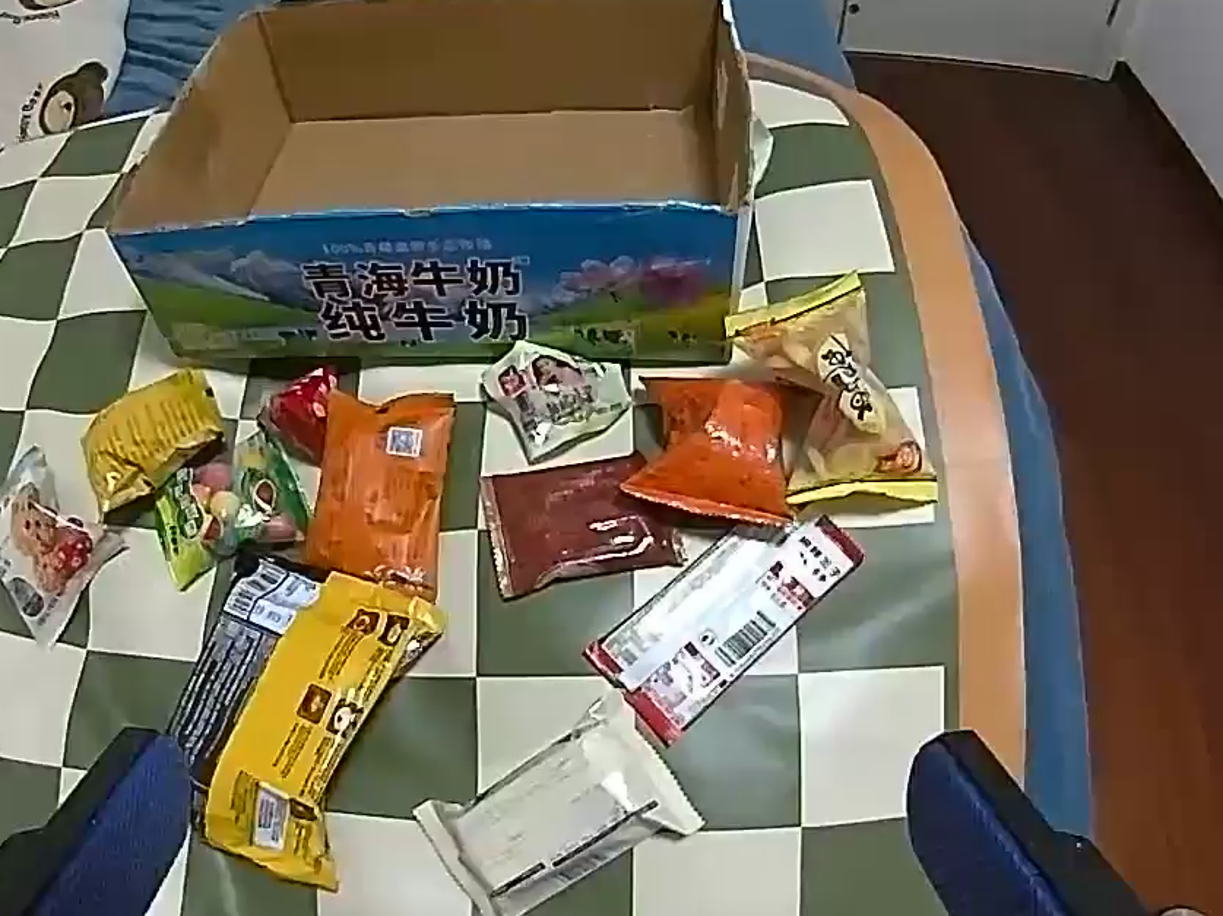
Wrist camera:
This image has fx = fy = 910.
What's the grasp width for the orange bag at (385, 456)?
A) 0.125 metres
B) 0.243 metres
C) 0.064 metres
C) 0.064 metres
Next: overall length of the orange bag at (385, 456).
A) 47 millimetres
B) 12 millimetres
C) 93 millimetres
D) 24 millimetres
C) 93 millimetres
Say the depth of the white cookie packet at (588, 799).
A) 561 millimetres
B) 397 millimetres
B) 397 millimetres
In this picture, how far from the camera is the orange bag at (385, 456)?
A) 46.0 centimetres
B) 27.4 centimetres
A) 46.0 centimetres
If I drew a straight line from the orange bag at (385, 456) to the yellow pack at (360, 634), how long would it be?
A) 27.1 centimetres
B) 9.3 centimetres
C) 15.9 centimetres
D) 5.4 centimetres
B) 9.3 centimetres
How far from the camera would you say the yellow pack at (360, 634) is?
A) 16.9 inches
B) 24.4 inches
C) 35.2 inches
A) 16.9 inches
